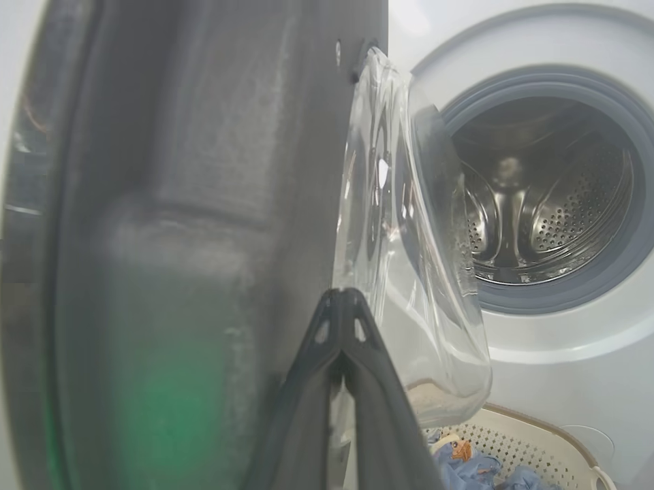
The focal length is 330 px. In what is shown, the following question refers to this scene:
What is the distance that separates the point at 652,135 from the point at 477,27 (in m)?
0.243

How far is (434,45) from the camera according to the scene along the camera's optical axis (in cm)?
41.2

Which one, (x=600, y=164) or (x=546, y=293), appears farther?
(x=546, y=293)

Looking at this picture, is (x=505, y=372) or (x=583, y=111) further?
(x=505, y=372)

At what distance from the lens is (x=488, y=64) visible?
1.351 feet

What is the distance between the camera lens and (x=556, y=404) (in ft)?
1.639

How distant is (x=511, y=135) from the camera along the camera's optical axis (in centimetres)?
43.2

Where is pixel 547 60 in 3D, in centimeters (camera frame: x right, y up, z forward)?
(26.2, 22.0, 38.2)

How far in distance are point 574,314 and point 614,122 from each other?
0.884 ft

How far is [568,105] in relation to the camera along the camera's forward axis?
387 millimetres

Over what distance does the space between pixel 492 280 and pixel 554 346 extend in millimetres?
139

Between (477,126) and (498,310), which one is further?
(498,310)

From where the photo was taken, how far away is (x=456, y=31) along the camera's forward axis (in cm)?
39.9

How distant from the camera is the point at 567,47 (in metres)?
0.367

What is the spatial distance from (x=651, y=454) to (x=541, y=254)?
387mm

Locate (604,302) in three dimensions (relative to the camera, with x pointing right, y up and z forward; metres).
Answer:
(0.401, -0.083, 0.443)

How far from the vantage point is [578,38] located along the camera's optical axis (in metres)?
0.359

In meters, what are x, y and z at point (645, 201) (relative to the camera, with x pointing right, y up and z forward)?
(0.398, 0.055, 0.382)

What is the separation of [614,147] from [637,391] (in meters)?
0.363

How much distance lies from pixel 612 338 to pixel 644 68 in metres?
0.356

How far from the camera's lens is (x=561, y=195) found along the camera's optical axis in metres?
0.440
